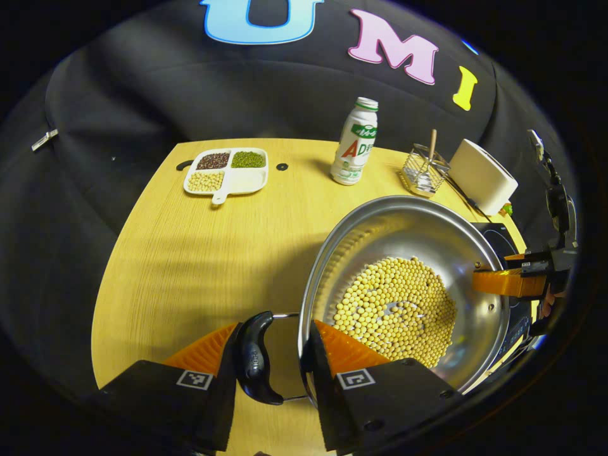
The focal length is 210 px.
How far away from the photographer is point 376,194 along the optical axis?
0.392 metres

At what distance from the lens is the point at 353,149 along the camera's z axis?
1.082 ft

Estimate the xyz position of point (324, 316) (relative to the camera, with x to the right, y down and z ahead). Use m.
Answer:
(0.022, 0.093, 0.172)

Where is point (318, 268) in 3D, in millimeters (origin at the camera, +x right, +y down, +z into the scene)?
(11, 32, 136)

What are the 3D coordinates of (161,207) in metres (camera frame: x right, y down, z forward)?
(-0.244, -0.043, 0.287)

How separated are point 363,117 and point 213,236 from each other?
324 millimetres

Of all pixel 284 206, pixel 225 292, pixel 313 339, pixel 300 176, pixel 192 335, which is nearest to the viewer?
pixel 313 339

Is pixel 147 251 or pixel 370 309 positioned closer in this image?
pixel 370 309

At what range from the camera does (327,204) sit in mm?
349

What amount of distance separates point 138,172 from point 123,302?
1.767 ft

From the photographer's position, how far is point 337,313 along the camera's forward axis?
186 mm

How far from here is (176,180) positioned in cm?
33.7

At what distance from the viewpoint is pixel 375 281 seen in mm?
216

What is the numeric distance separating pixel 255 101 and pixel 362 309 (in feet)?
1.885

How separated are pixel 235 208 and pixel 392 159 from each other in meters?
0.477

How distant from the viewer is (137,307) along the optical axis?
172mm

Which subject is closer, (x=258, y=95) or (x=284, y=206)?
(x=284, y=206)

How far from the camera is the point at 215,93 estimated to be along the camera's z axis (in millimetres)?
379

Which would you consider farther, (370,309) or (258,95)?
(258,95)

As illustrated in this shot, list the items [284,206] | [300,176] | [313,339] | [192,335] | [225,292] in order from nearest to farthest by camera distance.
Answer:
1. [313,339]
2. [192,335]
3. [225,292]
4. [284,206]
5. [300,176]

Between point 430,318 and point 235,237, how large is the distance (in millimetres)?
294

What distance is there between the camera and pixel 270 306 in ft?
0.718

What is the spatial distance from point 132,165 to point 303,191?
56.5cm
